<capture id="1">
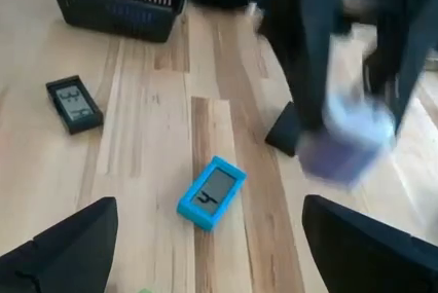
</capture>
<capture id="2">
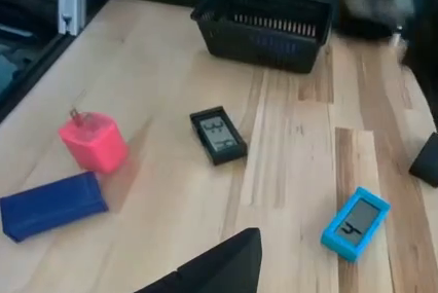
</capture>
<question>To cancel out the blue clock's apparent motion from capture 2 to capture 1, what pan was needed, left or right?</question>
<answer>Left.</answer>
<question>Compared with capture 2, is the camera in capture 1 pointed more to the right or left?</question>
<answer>Right.</answer>
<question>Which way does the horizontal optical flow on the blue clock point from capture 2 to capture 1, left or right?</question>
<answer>Left.</answer>
